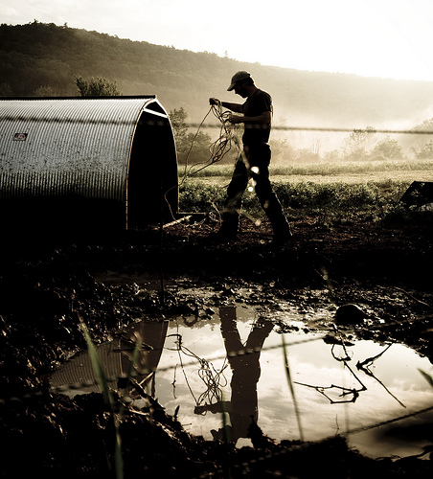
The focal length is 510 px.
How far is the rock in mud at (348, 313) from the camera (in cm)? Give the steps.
Opposite edges: (335, 315), (365, 315)
True span: about 30.1 cm
Span in pixels = 365 - 335 = 30 px
Depth = focal length * true span / span in pixels = 510 * 30.1 / 30 = 511.7 cm
